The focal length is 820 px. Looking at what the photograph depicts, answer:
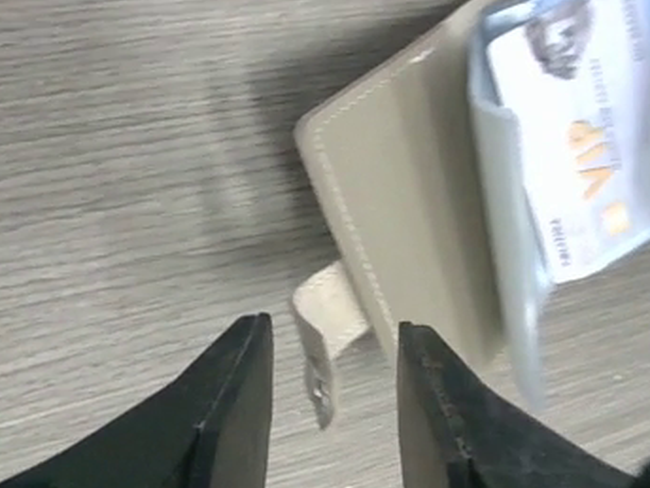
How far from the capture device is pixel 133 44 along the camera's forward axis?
20.0 cm

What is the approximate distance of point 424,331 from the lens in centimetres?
13.7

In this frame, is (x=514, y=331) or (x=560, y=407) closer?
(x=514, y=331)

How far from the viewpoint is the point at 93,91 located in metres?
0.200

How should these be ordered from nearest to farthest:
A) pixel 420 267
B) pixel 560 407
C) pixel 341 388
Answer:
pixel 420 267 < pixel 341 388 < pixel 560 407

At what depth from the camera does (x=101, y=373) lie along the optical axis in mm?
227

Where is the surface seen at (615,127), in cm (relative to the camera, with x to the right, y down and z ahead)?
(9.1, -3.6, 25.2)

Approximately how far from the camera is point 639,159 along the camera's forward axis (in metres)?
0.261

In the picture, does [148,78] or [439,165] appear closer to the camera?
[148,78]

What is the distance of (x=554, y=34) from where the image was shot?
232 millimetres

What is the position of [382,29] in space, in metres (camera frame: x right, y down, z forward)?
(0.016, -0.059, 0.224)

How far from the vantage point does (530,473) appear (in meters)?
0.078

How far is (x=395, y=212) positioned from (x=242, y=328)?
0.331 feet

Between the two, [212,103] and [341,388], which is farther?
[341,388]

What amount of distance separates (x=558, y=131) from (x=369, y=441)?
11.9cm

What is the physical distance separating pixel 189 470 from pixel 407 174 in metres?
0.158

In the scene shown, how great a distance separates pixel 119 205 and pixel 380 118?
0.073 metres

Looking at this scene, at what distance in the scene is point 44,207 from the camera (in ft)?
0.674

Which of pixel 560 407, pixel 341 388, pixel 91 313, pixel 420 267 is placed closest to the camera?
pixel 91 313

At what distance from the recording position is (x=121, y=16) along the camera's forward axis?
0.197m

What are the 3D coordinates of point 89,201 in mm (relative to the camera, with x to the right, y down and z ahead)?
(-60, -11, 209)

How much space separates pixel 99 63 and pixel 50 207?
38 mm

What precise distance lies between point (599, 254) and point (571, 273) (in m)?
0.012
